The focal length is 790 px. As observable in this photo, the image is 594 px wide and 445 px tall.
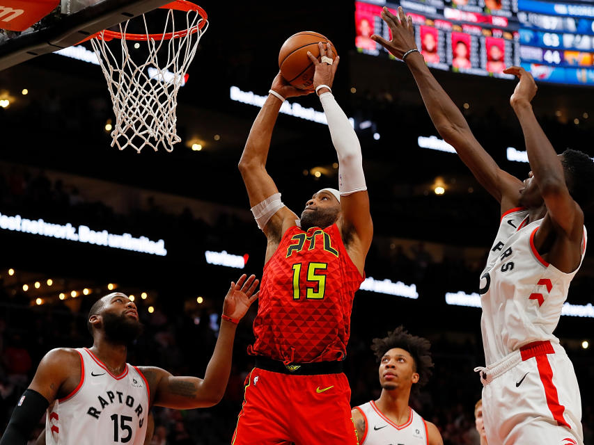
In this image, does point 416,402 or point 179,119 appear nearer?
point 416,402

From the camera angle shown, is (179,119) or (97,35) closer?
(97,35)

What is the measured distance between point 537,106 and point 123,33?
23.8 metres

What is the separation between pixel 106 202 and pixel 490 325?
18060mm

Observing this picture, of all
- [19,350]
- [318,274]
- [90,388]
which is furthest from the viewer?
[19,350]

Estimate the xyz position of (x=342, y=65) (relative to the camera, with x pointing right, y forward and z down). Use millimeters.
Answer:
(1265, 22206, -4390)

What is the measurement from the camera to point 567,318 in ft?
71.2

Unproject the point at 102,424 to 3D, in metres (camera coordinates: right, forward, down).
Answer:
(-1.20, 4.89, 1.25)

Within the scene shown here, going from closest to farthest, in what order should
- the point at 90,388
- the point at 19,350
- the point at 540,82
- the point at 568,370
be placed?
the point at 568,370, the point at 90,388, the point at 19,350, the point at 540,82

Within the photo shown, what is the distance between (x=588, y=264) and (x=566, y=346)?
2940 millimetres

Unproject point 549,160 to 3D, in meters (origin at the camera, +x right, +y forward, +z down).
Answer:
(1.09, 3.43, -0.27)

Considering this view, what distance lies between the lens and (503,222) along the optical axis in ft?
12.8

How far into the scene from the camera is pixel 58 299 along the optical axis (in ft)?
65.4

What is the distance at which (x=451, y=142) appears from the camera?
414cm

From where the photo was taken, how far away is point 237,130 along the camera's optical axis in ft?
72.6

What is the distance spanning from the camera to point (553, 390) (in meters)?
3.35

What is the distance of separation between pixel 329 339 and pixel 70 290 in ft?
55.2

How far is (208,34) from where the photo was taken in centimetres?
2182

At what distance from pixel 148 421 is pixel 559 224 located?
10.8 feet

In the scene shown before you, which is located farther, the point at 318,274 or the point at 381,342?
the point at 381,342

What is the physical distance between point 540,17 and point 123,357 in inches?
698

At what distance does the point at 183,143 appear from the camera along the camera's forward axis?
19806mm

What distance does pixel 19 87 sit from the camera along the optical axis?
19.2 metres
